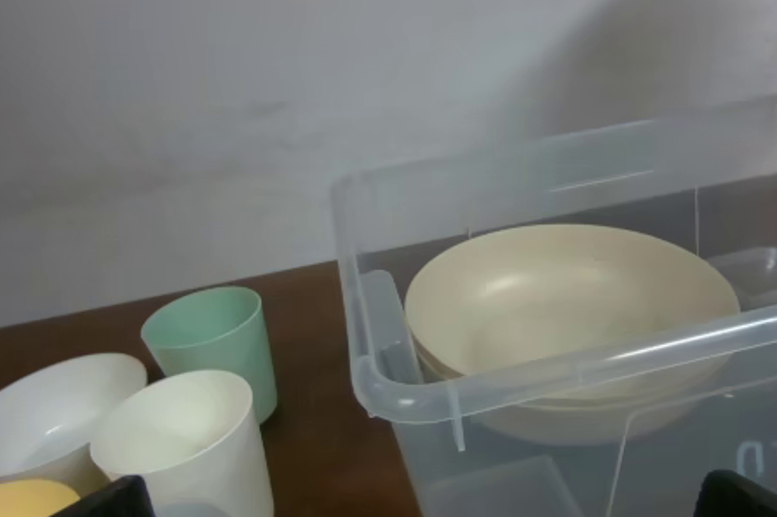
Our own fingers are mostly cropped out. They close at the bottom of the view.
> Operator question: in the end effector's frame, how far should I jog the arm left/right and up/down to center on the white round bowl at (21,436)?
291 mm left and 186 mm down.
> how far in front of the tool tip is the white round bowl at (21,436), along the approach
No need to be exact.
244 mm.
